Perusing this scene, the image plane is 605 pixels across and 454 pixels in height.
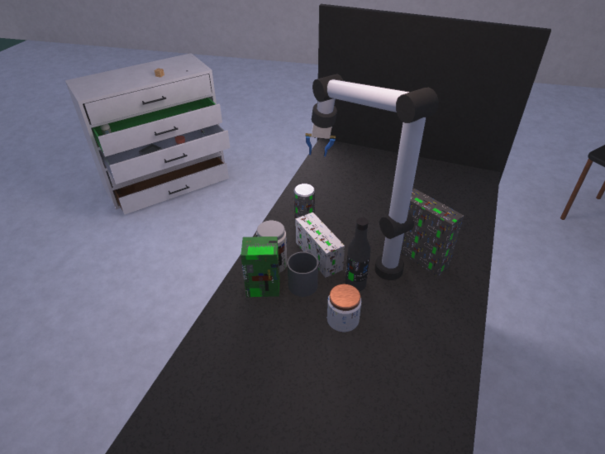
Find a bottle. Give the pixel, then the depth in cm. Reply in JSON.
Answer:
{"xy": [359, 256], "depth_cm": 118.7}

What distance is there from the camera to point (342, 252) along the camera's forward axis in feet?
4.22

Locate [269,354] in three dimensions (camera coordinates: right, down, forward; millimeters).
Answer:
(-82, 312, 1126)

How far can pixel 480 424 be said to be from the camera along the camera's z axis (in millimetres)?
1850

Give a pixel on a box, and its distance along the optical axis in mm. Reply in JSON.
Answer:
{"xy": [260, 266], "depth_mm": 1186}

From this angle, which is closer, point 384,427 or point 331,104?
point 384,427

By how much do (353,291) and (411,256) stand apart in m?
0.30

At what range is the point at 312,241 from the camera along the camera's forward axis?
1311 millimetres

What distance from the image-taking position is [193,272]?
2498mm

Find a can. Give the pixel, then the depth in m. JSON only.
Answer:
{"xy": [303, 200], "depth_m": 1.420}

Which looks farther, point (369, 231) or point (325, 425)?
point (369, 231)

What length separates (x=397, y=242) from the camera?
123.0 centimetres

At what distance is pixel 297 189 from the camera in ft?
4.69

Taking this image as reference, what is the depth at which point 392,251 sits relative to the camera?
1252 mm

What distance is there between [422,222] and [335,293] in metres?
0.33

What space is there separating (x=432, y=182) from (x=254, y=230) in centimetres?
134.2

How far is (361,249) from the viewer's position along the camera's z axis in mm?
1178

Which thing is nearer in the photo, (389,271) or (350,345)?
(350,345)

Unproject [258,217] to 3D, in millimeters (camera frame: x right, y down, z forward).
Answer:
(-274, -61, 2848)

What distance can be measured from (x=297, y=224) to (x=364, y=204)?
1.020 ft
